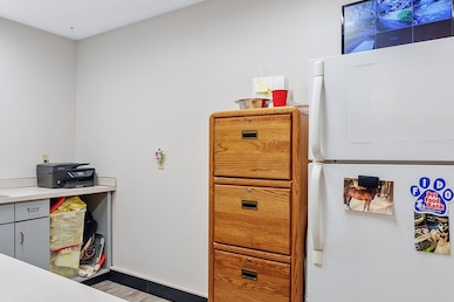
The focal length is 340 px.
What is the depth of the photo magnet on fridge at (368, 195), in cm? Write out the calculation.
Edges: (343, 195), (393, 195)
Actual size ~ 23.2 cm
Apparent size = 393 - 343 = 50 px
Distance from the camera = focal length * actual size / apparent size = 340 * 23.2 / 50 = 157.8 cm
